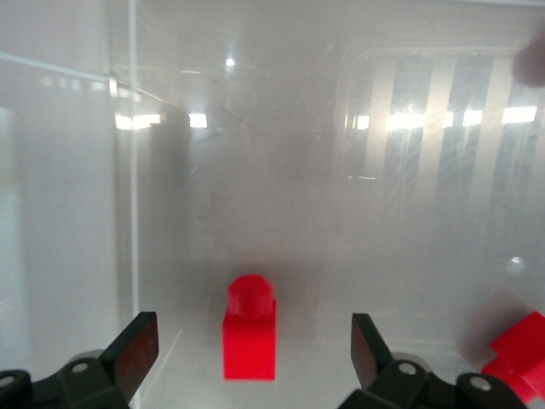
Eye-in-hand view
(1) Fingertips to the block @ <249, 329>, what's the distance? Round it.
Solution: 1 in
